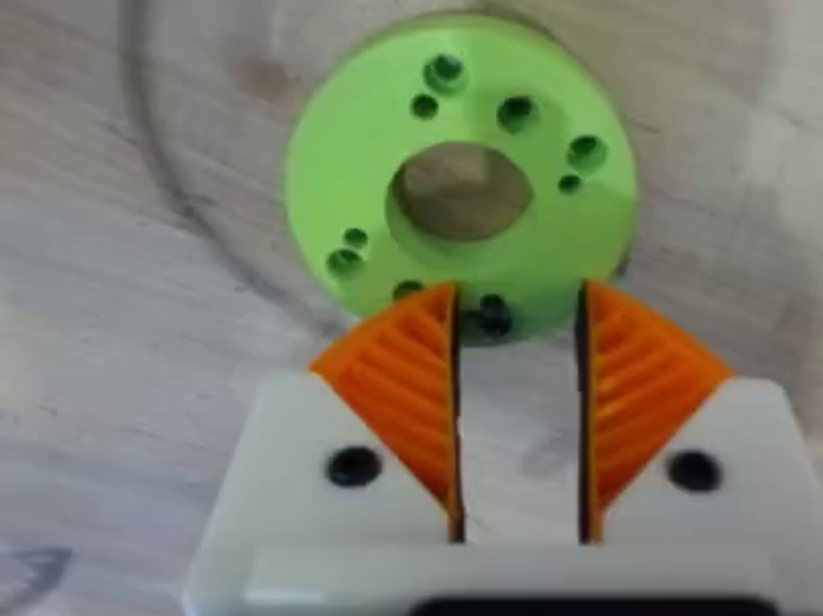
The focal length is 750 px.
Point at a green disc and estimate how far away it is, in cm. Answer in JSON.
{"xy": [462, 78], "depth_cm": 17.4}
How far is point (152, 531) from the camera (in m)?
0.277
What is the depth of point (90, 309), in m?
0.227
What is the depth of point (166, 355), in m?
0.236
